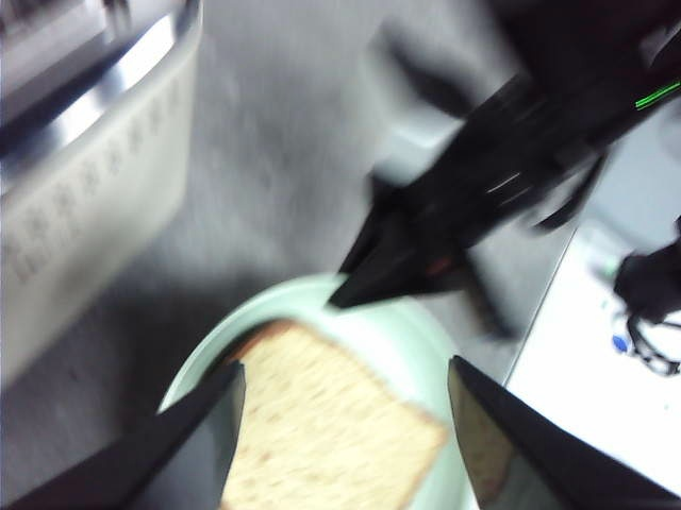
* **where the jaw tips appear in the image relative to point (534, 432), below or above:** above
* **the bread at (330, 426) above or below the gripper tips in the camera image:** below
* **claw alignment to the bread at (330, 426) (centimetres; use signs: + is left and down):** (1.0, 9.2)
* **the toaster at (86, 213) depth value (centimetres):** 21.5
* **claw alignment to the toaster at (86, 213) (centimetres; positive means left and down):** (11.7, -1.3)
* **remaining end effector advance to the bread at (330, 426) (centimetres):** 8.9
